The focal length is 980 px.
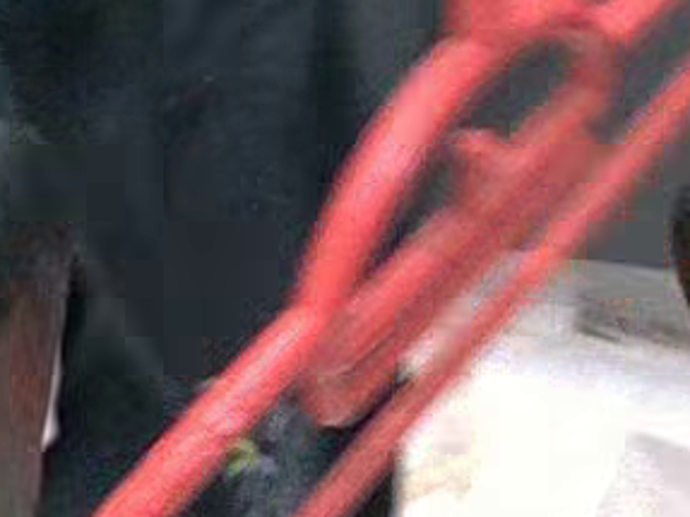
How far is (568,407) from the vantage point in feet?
2.992

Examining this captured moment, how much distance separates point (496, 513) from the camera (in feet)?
2.764

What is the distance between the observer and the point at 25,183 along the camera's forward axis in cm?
8.0

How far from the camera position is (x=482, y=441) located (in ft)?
2.916

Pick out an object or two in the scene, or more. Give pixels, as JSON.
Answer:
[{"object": "red hanger", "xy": [433, 308]}]

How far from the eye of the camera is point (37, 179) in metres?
0.083

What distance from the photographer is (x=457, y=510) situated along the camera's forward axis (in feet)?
2.770

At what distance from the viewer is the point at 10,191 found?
78mm

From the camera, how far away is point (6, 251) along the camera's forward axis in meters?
0.073
